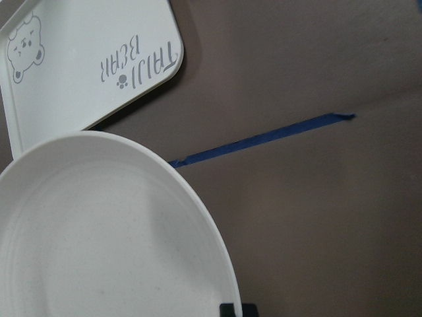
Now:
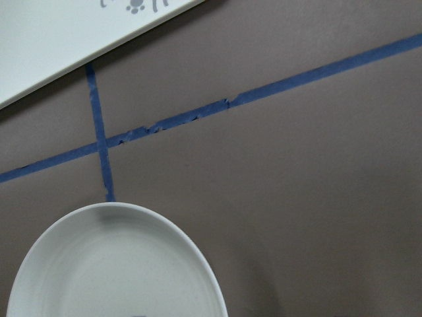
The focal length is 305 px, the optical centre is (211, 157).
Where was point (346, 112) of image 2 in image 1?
[254, 178]
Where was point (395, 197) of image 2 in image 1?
[281, 245]
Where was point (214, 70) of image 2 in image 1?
[172, 136]
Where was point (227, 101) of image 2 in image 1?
[179, 161]
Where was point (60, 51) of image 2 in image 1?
[79, 114]
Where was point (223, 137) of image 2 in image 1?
hidden
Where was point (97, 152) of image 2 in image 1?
hidden
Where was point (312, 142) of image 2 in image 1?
[231, 197]
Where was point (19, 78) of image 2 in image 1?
[57, 132]
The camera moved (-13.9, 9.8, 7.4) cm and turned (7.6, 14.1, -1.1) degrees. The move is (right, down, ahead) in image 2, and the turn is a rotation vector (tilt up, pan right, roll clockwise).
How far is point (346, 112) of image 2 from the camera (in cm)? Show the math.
Same point in image 1: (254, 178)
Lens distortion: small
Corrected for the turn = (254, 178) rotated by (-7.6, -14.1, 1.1) degrees = (178, 219)
Shift in x = 178 - 346 = -168 px
Pixels from centre = 178 - 211 = -33 px
Depth = (focal length * move right - pixels from centre * move ahead) / shift = (305 * (-13.9) - (-33) * 7.4) / (-168) = (-4239.5 - (-244.2)) / (-168) = -3995.3 / (-168) = 23.8 cm
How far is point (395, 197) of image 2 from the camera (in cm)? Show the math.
Same point in image 1: (281, 245)
Lens distortion: small
Corrected for the turn = (281, 245) rotated by (-7.6, -14.1, 1.1) degrees = (204, 289)
Shift in x = 204 - 395 = -191 px
Pixels from centre = 204 - 211 = -7 px
Depth = (focal length * move right - pixels from centre * move ahead) / shift = (305 * (-13.9) - (-7) * 7.4) / (-191) = (-4239.5 - (-51.8)) / (-191) = -4187.7 / (-191) = 21.9 cm
